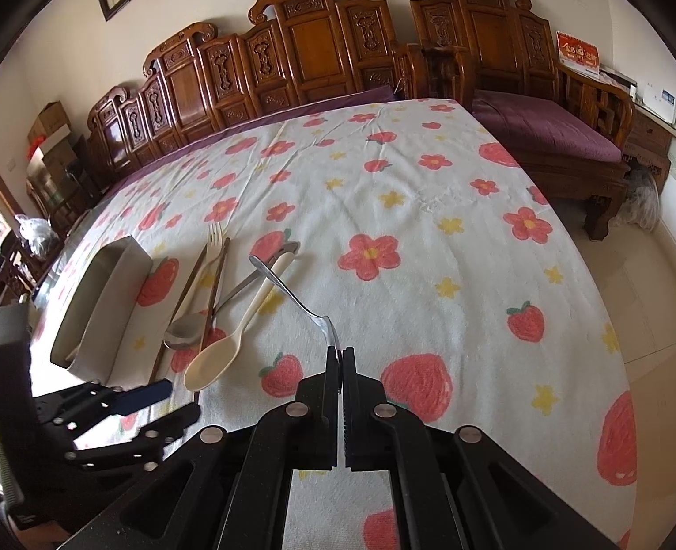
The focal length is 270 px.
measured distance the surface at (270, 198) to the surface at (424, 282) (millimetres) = 235
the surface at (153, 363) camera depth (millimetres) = 220
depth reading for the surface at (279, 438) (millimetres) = 62
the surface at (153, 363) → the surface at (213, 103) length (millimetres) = 1363
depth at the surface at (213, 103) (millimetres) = 1074
